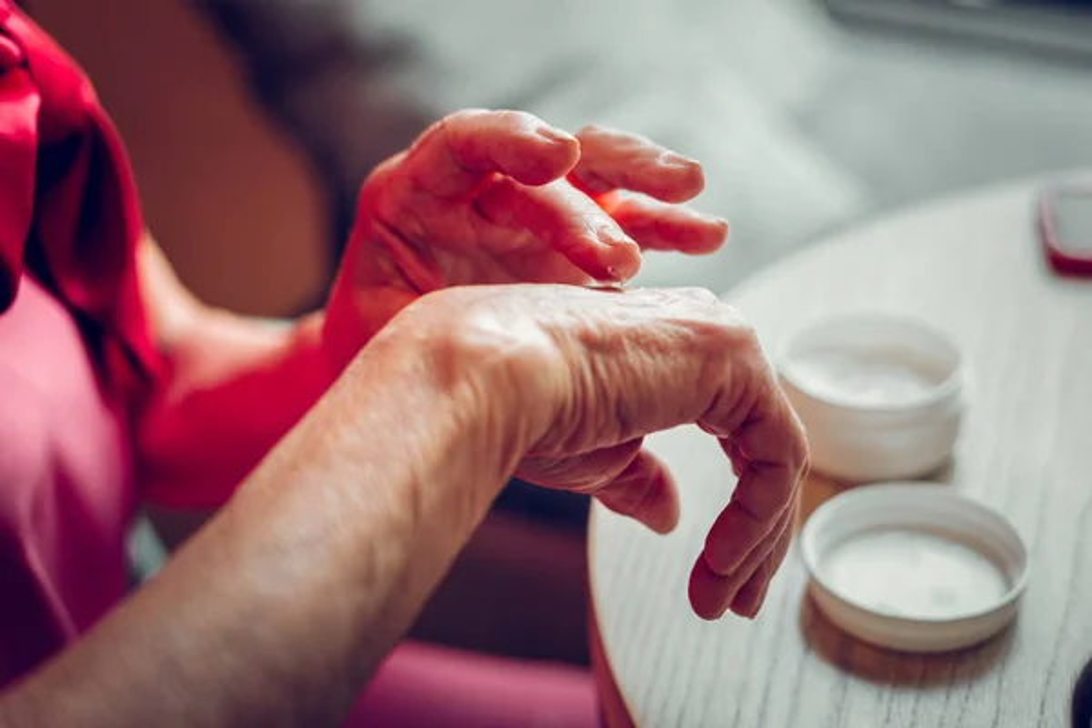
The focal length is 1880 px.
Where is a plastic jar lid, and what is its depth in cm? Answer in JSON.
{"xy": [914, 566], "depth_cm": 60.5}
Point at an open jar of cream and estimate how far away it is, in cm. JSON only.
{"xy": [876, 395], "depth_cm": 67.9}
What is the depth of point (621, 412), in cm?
53.5
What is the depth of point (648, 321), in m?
0.54
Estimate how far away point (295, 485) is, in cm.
49.8
